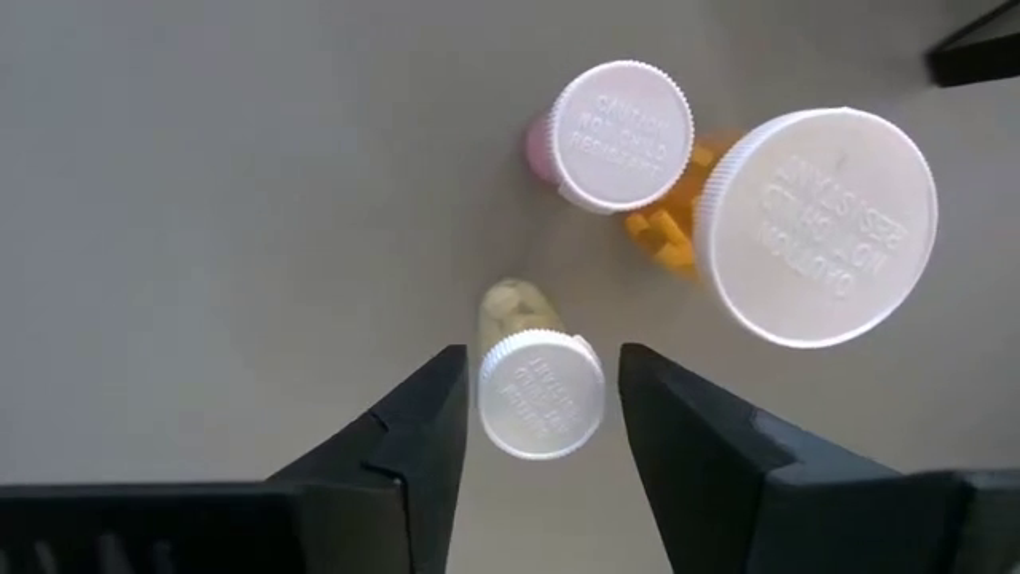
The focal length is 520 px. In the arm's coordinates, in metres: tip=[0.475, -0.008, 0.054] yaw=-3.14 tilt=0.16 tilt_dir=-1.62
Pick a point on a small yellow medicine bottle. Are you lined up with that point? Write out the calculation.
Small yellow medicine bottle: at (539, 388)
Spot straight below the gripper: (558, 376)
Offset right in the picture ≈ -0.004 m
Offset up in the picture ≈ 0.002 m
Picture right, in the arm's axes = (cos(yaw), sin(yaw)) = (cos(-3.14), sin(-3.14)) = (-1.000, -0.002)
Picture up, in the arm's axes = (-sin(yaw), cos(yaw)) = (0.002, -1.000)
Move = offset right × picture right + offset up × picture up = -0.004 × (-1.000, -0.002) + 0.002 × (0.002, -1.000) = (0.004, -0.002) m
Target = tip + move = (0.475, -0.008) + (0.004, -0.002) = (0.479, -0.010) m
Length of the move = √(0.004² + (-0.002)²) = 0.004 m
Lined up (within 0.02 m)? 0.004 < 0.02, so yes
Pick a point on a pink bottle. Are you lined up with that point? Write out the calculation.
Pink bottle: at (619, 115)
Spot straight below the gripper: (558, 376)
Offset right in the picture ≈ 0.009 m
Offset up in the picture ≈ 0.052 m
Picture right, in the arm's axes = (cos(yaw), sin(yaw)) = (cos(-3.14), sin(-3.14)) = (-1.000, -0.002)
Picture up, in the arm's axes = (-sin(yaw), cos(yaw)) = (0.002, -1.000)
Move = offset right × picture right + offset up × picture up = 0.009 × (-1.000, -0.002) + 0.052 × (0.002, -1.000) = (-0.009, -0.052) m
Target = tip + move = (0.475, -0.008) + (-0.009, -0.052) = (0.466, -0.060) m
Length of the move = √((-0.009)² + (-0.052)²) = 0.053 m
Lined up (within 0.02 m)? 0.053 ≥ 0.02, so no
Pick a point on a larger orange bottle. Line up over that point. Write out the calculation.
Larger orange bottle: at (813, 224)
Spot straight below the gripper: (558, 376)
Offset right in the picture ≈ 0.045 m
Offset up in the picture ≈ 0.033 m
Picture right, in the arm's axes = (cos(yaw), sin(yaw)) = (cos(-3.14), sin(-3.14)) = (-1.000, -0.002)
Picture up, in the arm's axes = (-sin(yaw), cos(yaw)) = (0.002, -1.000)
Move = offset right × picture right + offset up × picture up = 0.045 × (-1.000, -0.002) + 0.033 × (0.002, -1.000) = (-0.045, -0.033) m
Target = tip + move = (0.475, -0.008) + (-0.045, -0.033) = (0.430, -0.041) m
Length of the move = √((-0.045)² + (-0.033)²) = 0.056 m
Lined up before the move (within 0.02 m)? 0.056 ≥ 0.02, so no
